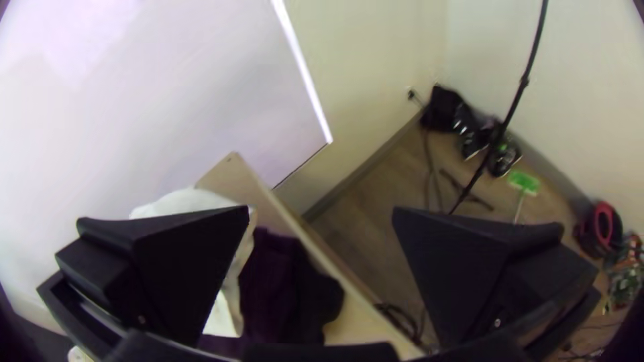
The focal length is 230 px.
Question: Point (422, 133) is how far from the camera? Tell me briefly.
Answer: Measured from the camera, point (422, 133) is 141.6 centimetres away.

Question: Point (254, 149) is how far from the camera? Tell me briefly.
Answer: Measured from the camera, point (254, 149) is 71.8 centimetres away.

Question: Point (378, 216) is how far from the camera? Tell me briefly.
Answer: Measured from the camera, point (378, 216) is 120.0 centimetres away.

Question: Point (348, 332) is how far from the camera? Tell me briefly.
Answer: Measured from the camera, point (348, 332) is 26.6 centimetres away.

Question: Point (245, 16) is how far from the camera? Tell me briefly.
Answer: Measured from the camera, point (245, 16) is 45.7 centimetres away.

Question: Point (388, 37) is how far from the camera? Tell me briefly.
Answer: Measured from the camera, point (388, 37) is 80.0 centimetres away.

